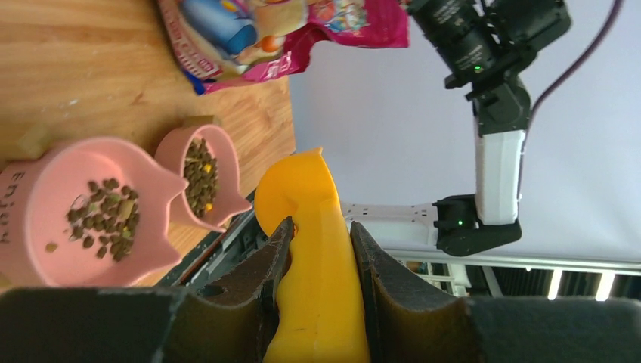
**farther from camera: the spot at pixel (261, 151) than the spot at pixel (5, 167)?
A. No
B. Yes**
B.

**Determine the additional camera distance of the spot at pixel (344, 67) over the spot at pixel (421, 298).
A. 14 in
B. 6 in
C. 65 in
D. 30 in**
D.

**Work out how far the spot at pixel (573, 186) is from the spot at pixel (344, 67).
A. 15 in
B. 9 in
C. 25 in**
C.

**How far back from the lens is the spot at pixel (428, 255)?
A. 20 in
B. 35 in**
B.

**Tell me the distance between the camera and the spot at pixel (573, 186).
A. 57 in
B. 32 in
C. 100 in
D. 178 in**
B.

